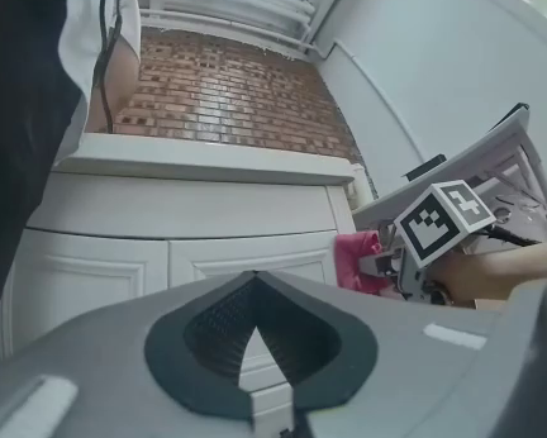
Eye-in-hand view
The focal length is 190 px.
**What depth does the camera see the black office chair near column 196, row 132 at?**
not in view

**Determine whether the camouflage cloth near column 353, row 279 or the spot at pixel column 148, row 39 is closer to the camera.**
not in the image

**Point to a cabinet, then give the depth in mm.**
column 191, row 195, 272 mm

